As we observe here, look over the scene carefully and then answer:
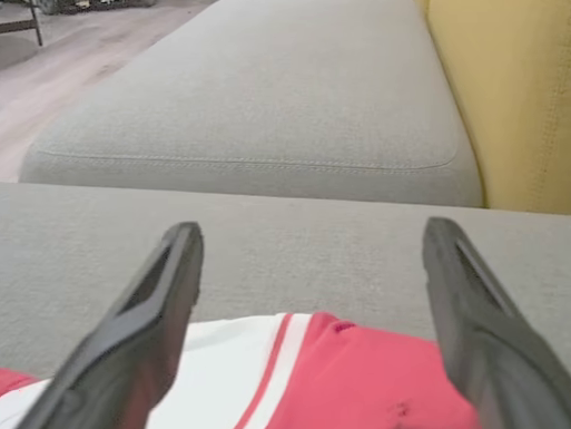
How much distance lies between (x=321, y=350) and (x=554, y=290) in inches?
6.92

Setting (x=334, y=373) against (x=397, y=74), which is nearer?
(x=334, y=373)

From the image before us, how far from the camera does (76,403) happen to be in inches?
2.84

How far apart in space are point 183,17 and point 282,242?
2860 mm

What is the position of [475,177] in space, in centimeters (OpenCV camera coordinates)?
(22.1, -4.3, 62.9)

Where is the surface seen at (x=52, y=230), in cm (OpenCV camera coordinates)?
(-17.2, 1.1, 41.3)

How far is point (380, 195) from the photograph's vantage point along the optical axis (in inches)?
23.42

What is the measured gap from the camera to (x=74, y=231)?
41.2 cm

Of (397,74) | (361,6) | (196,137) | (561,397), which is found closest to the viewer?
(561,397)

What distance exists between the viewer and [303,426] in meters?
0.198

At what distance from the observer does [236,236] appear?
400 millimetres

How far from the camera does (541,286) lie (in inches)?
13.27

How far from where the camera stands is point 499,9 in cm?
62.8

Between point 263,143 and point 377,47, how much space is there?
39.4 cm

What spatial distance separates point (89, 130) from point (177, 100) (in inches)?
4.48

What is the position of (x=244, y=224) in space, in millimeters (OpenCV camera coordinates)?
(-31, 8, 417)

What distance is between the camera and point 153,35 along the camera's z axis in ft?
8.520

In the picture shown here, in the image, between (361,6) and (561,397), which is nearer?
(561,397)

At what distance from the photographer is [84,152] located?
64.6cm

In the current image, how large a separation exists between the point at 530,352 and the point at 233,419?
0.168 m

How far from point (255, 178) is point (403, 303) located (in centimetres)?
31.6

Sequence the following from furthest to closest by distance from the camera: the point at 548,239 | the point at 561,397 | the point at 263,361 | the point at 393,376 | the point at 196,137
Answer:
the point at 196,137, the point at 548,239, the point at 263,361, the point at 393,376, the point at 561,397
